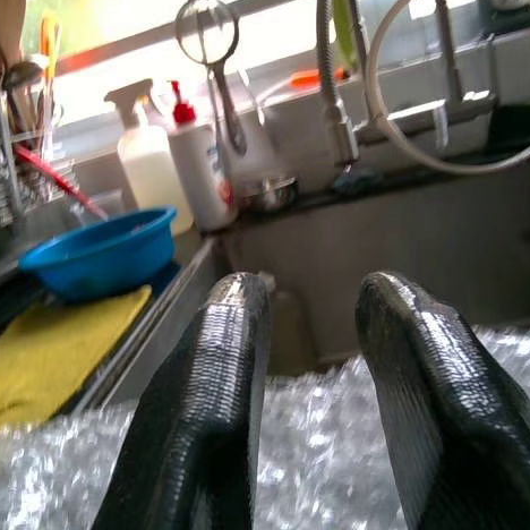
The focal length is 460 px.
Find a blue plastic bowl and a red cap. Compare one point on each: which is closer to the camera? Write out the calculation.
Blue plastic bowl: pixel (127, 263), depth ~ 45.2 cm
Red cap: pixel (185, 113), depth ~ 57.3 cm
Comparison: 45.2 < 57.3
Closer to the camera: blue plastic bowl
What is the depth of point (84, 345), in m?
0.363
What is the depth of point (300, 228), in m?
0.608
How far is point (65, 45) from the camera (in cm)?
62.8
